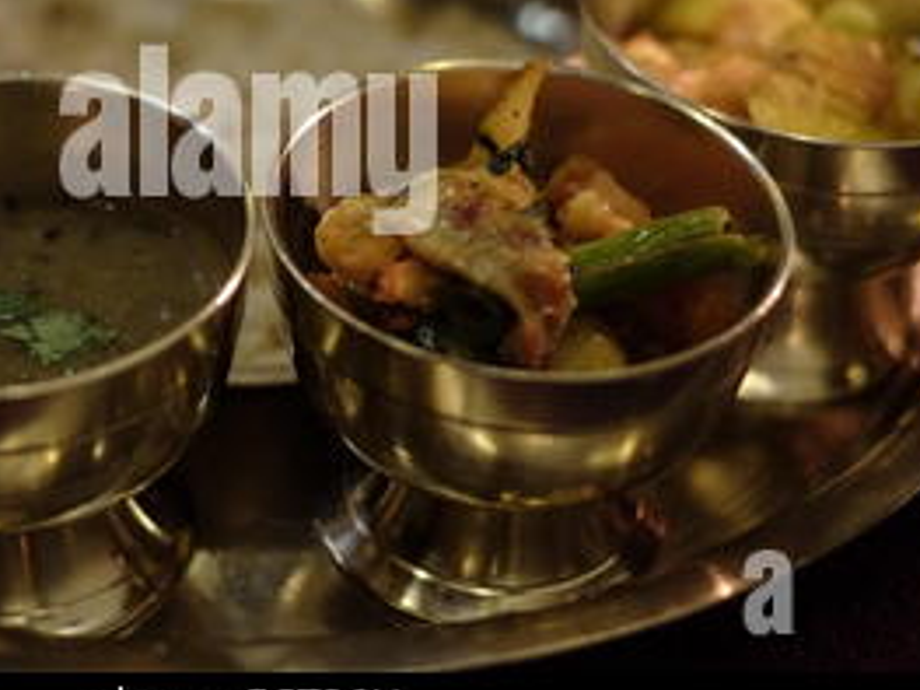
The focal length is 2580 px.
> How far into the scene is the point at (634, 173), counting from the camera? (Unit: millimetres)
467 mm
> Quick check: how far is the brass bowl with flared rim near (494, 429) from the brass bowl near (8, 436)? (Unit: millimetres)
77 mm
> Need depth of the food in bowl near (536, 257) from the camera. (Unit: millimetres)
417 mm
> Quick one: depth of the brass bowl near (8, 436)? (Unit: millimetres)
404 mm
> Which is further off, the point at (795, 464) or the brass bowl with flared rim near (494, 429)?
The point at (795, 464)
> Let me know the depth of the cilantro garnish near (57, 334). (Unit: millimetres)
438 mm
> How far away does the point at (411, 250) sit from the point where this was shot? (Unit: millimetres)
427 mm
